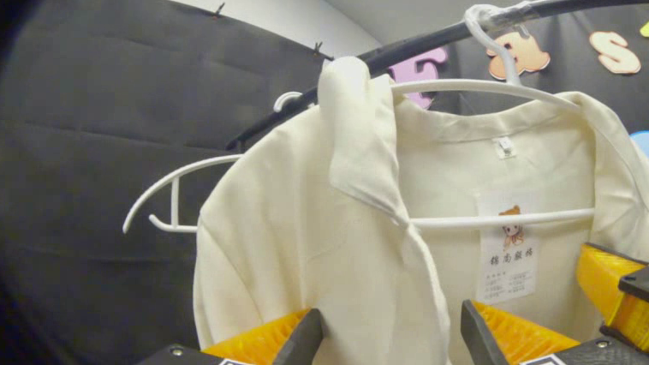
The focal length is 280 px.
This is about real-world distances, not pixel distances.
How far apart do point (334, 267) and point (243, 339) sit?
6.2 cm

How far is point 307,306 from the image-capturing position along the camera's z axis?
13.5 cm

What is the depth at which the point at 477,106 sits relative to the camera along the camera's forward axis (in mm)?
844

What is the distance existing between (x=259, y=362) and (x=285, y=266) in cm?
6.2

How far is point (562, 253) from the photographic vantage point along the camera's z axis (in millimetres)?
146

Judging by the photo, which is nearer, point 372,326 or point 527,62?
point 372,326

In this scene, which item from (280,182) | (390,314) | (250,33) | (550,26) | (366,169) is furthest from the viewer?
(250,33)

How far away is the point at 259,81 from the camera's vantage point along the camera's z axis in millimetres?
1133

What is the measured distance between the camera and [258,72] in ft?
3.726

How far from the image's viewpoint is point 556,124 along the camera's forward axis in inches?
6.29

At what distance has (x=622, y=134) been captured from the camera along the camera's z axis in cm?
11.0

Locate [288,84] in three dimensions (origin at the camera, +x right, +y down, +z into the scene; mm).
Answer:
(-197, -533, 1257)

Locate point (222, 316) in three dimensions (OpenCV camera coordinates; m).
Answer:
(-0.064, 0.086, 0.134)

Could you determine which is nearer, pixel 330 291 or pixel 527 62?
pixel 330 291

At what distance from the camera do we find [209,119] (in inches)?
36.40

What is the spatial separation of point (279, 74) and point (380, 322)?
4.335ft

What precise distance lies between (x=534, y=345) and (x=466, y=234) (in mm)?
104

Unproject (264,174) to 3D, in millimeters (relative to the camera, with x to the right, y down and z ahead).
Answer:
(-33, -5, 149)

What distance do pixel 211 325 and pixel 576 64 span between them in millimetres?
1206

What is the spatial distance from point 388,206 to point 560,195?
6.64 inches

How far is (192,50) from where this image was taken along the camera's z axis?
90.8 cm

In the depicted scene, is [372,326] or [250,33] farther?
[250,33]

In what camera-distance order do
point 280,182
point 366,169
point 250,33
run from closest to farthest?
1. point 366,169
2. point 280,182
3. point 250,33
